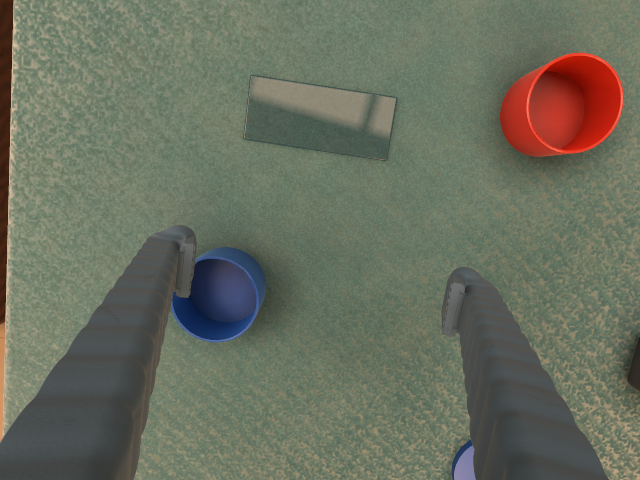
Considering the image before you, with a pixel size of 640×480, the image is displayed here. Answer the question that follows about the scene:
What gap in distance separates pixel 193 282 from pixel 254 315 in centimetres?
8.4

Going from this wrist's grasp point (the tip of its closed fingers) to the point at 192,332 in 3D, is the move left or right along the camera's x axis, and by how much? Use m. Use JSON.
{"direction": "left", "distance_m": 0.116}

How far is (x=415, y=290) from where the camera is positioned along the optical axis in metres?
0.40

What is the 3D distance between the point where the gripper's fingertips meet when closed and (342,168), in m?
0.12

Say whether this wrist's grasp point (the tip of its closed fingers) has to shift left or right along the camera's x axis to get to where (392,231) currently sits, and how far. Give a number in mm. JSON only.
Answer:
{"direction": "right", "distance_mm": 72}

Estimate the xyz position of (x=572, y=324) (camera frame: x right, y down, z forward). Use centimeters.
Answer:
(26.1, 8.7, 40.0)

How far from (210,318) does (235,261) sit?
0.09 meters

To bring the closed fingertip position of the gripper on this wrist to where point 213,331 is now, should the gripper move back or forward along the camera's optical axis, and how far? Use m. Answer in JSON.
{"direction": "forward", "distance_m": 0.069}

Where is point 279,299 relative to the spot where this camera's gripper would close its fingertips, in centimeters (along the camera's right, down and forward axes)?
(-4.2, 3.3, 9.5)

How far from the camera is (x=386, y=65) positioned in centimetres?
36.2

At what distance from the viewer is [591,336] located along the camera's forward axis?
0.40m

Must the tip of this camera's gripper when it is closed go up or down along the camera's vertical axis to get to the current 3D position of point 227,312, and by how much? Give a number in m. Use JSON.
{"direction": "down", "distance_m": 0.046}

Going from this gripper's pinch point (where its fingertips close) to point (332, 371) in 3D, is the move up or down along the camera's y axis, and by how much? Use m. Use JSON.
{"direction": "down", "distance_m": 0.111}

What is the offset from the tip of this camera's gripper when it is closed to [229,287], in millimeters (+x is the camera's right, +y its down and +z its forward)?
(-92, 20, 90)

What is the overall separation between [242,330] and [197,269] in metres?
0.08

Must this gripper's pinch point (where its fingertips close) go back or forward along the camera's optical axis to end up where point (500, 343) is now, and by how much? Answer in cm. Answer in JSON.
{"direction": "back", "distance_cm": 14.2}

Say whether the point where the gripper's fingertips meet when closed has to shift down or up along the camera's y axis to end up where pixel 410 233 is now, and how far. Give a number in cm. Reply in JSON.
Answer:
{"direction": "up", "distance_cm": 3.4}

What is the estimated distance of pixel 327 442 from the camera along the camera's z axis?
42.1 cm

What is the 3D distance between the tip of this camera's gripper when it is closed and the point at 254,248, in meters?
0.11

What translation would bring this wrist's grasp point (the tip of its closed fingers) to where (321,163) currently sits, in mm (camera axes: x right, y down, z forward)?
(1, -102, 74)
